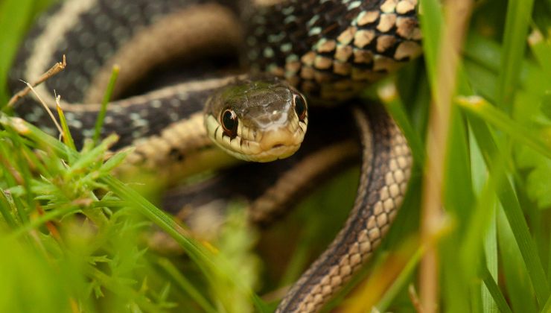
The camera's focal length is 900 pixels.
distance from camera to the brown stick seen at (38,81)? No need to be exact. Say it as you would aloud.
six inches
